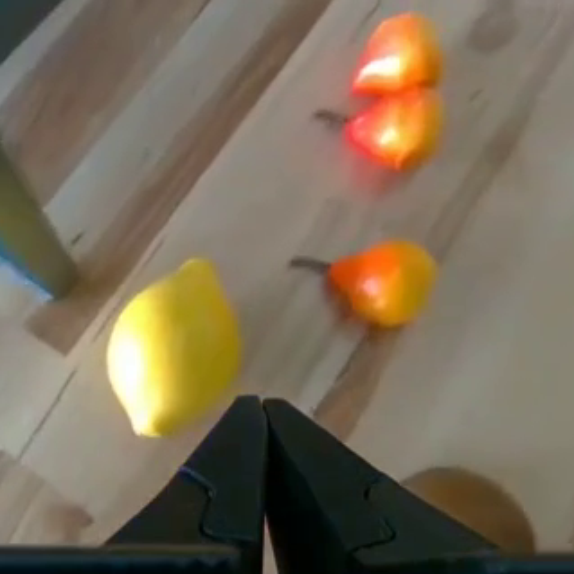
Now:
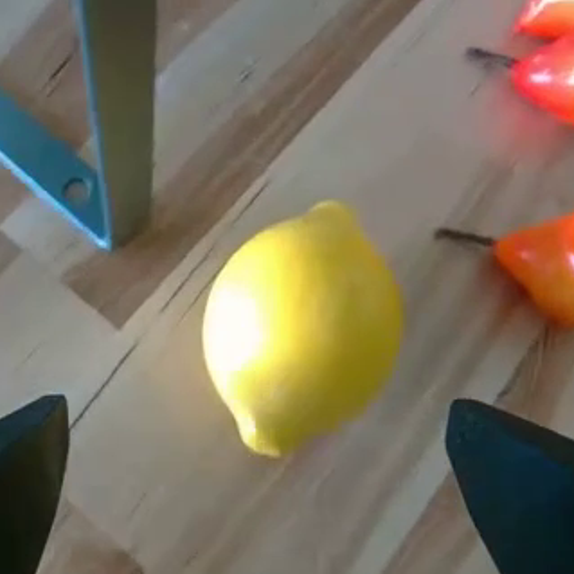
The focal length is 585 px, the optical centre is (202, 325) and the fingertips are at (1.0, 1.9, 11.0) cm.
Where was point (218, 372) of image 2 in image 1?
[118, 389]
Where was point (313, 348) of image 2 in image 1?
[171, 371]
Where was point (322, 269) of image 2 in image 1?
[176, 318]
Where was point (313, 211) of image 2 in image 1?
[181, 269]
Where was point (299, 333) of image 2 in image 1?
[160, 362]
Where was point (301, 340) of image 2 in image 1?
[162, 367]
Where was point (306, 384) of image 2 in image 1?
[170, 393]
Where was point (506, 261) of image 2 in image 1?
[337, 281]
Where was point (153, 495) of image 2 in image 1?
[95, 467]
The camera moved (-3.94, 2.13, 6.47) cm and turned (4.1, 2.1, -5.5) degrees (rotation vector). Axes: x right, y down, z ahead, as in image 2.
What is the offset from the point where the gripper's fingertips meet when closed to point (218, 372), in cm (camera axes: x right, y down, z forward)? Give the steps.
Same point in image 1: (118, 389)
Lens distortion: small
With the camera's turn undone = (118, 389) rotated by (-4.1, -2.1, 5.5) degrees = (87, 423)
Parallax in x = 87 - 218 = -131 px
Pixels from centre = 87 - 202 = -115 px
Depth = (focal length * move right - pixels from centre * move ahead) / parallax = (585 * (-3.94) - (-115) * 6.47) / (-131) = (-2304.9 - (-744.05)) / (-131) = -1560.85 / (-131) = 11.9 cm
Right of the camera = (x - centre x) * depth / focal length = (218 - 202) * 11.9 / 585 = 0.3 cm
Down from the camera = (y - centre y) * depth / focal length = (372 - 325) * 11.9 / 585 = 1.0 cm
Offset = (right, down, depth) - fingertips = (0.3, 1.0, 11.9) - (1.0, 1.9, 11.0) = (-0.7, -0.9, 0.9) cm
Between the fingers? maybe
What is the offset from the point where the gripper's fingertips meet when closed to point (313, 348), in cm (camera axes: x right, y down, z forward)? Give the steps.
Same point in image 1: (171, 371)
Lens distortion: small
With the camera's turn undone = (171, 371) rotated by (-4.1, -2.1, 5.5) degrees = (143, 409)
Parallax in x = 143 - 313 = -170 px
Pixels from centre = 143 - 202 = -59 px
Depth = (focal length * move right - pixels from centre * move ahead) / parallax = (585 * (-3.94) - (-59) * 6.47) / (-170) = (-2304.9 - (-381.73)) / (-170) = -1923.17 / (-170) = 11.3 cm
Right of the camera = (x - centre x) * depth / focal length = (313 - 202) * 11.3 / 585 = 2.1 cm
Down from the camera = (y - centre y) * depth / focal length = (348 - 325) * 11.3 / 585 = 0.4 cm
Offset = (right, down, depth) - fingertips = (2.1, 0.4, 11.3) - (1.0, 1.9, 11.0) = (1.1, -1.5, 0.3) cm
Between the fingers? maybe
